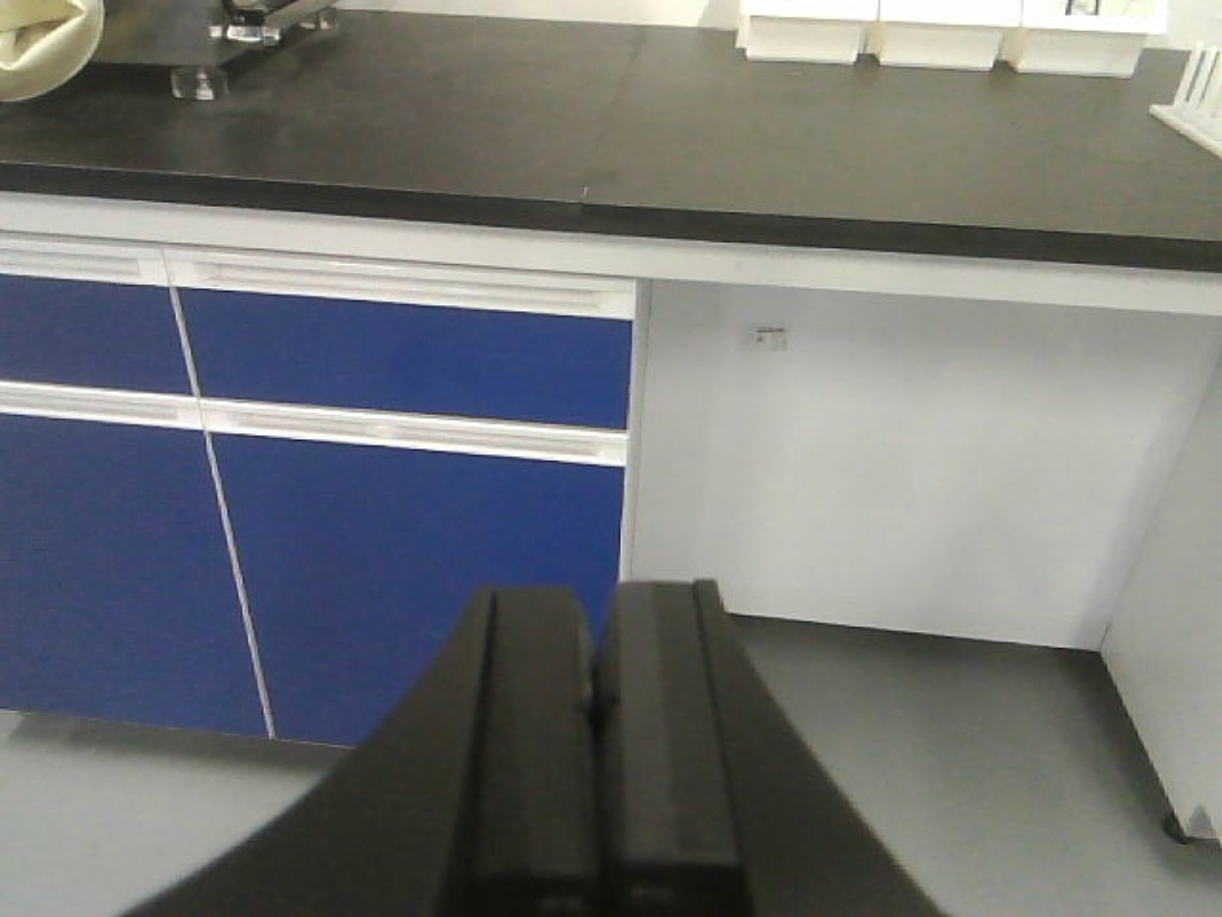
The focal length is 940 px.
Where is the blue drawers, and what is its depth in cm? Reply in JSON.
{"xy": [401, 365], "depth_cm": 81.7}
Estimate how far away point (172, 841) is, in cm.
104.3
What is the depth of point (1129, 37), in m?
1.071
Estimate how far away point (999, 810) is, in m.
1.083
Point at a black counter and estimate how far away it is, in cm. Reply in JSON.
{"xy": [573, 134], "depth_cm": 85.1}
